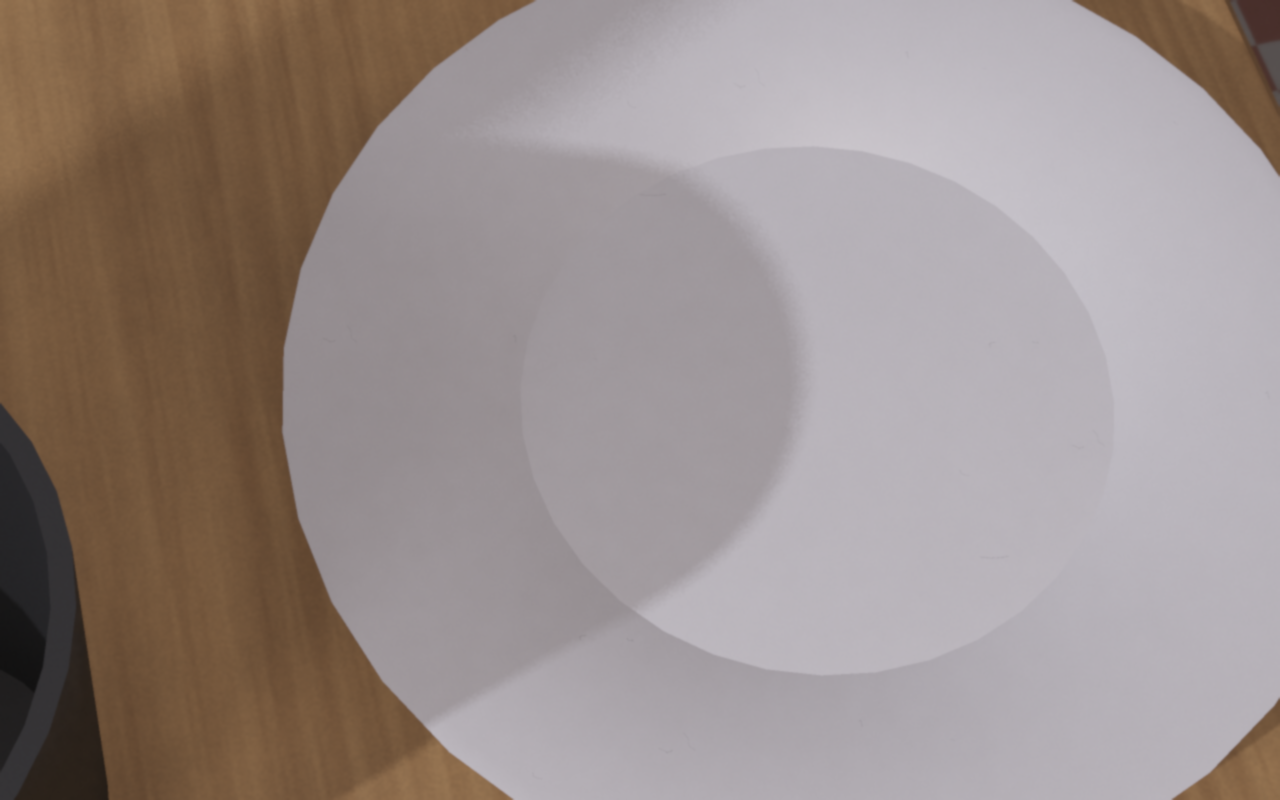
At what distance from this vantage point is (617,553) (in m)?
0.344

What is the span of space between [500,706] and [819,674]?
5.1cm

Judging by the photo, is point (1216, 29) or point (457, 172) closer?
point (457, 172)

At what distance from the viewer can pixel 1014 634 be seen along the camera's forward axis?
337 mm

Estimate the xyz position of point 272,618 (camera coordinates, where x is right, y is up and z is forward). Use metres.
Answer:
(-0.059, -0.035, 0.343)

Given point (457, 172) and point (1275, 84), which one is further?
point (1275, 84)

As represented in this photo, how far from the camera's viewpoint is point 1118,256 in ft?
1.202

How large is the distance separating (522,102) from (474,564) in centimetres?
8.7

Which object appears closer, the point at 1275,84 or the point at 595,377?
the point at 595,377

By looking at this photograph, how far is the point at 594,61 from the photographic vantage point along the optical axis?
14.90 inches

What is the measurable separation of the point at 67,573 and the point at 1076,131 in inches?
7.82

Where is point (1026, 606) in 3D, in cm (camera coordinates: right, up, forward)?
(6.1, -3.3, 34.1)

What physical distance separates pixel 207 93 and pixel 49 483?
0.473 feet

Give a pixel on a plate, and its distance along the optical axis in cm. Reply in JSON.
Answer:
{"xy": [803, 405], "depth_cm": 35.7}

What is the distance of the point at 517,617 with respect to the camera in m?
0.332

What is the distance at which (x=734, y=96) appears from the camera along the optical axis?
0.380m

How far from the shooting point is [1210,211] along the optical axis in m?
0.365

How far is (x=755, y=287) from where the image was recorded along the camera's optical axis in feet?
1.205
